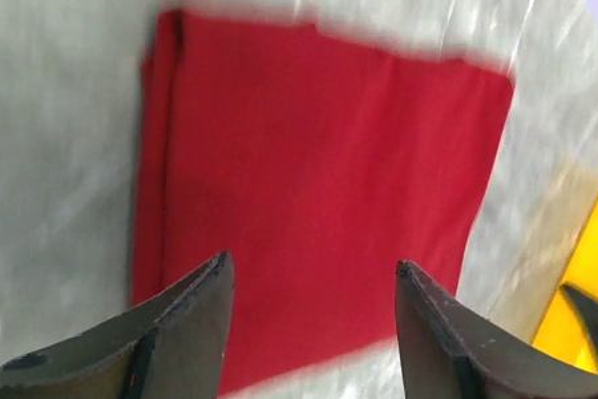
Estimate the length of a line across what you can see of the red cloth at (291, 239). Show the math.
Actual size ~ 20.3 cm
Opposite edges: (260, 381), (337, 39)
Size in pixels = sqrt((337 - 260)**2 + (381 - 39)**2) = 351 px
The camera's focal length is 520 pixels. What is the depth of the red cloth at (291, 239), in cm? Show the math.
Depth = focal length * actual size / size in pixels = 520 * 20.3 / 351 = 30.1 cm
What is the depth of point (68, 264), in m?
0.237
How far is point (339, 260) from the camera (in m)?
0.331
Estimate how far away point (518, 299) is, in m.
0.592
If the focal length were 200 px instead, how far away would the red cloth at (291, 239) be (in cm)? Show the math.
Depth = focal length * actual size / size in pixels = 200 * 20.3 / 351 = 11.6 cm
